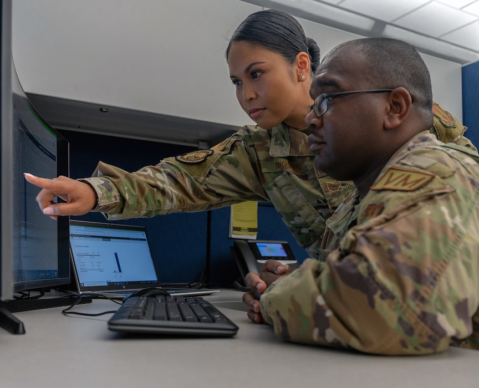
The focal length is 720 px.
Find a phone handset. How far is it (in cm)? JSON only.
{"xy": [244, 258], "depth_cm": 230.0}
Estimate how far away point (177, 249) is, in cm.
234.6
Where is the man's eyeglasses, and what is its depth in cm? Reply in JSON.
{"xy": [329, 96], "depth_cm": 138.8}
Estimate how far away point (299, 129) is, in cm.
186.8
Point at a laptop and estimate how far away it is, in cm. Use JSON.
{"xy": [116, 261], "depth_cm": 202.0}
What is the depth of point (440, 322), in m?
1.08
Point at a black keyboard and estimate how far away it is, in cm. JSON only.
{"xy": [171, 317], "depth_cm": 123.8}
